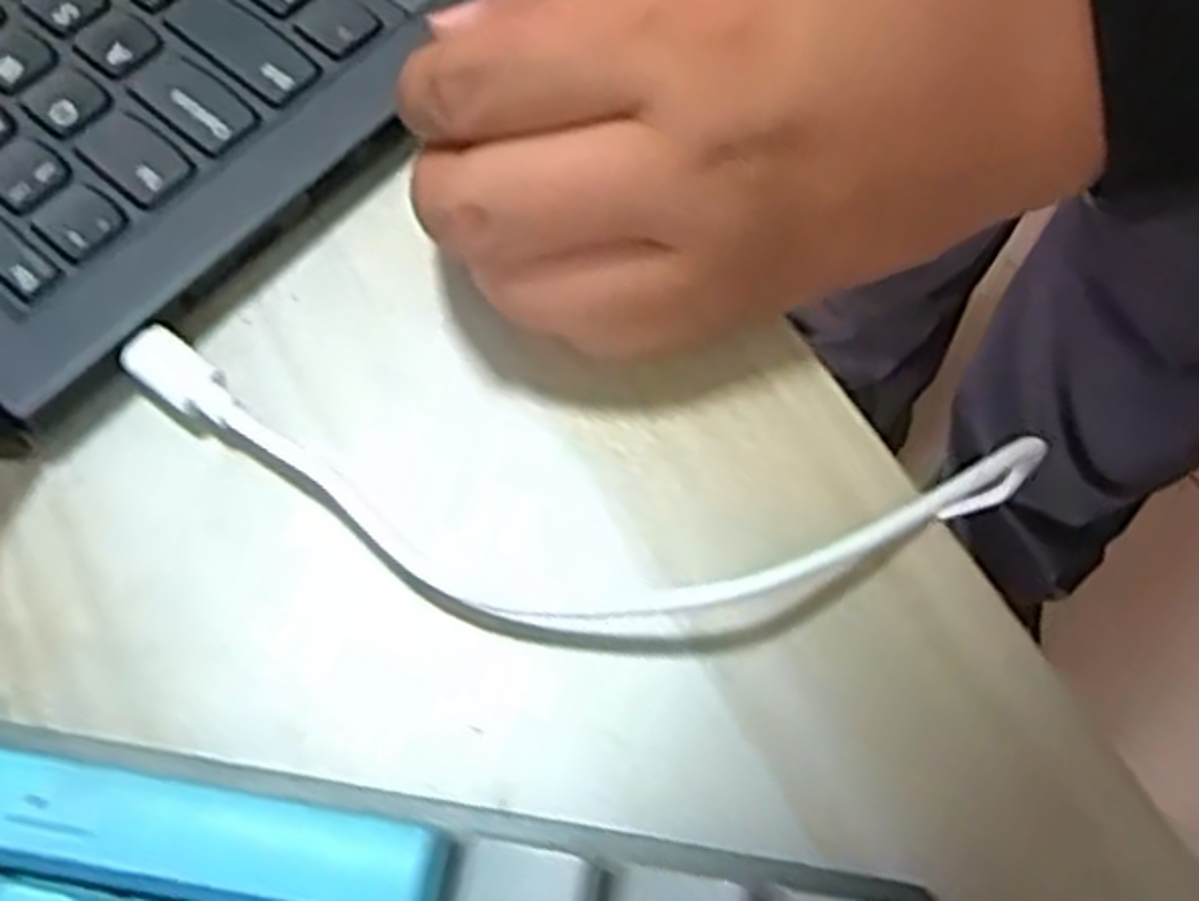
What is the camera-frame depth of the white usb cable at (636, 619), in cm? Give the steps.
Opposite edges: (119, 353), (1036, 469)
Physical span parallel to the image plane ~ 17.7 cm
Span in the image = sqrt((1036 - 119)**2 + (469 - 353)**2) = 924 px
Focal length ~ 1230 px
Distance = focal length * physical span / span in the image = 1230 * 17.7 / 924 = 23.6 cm
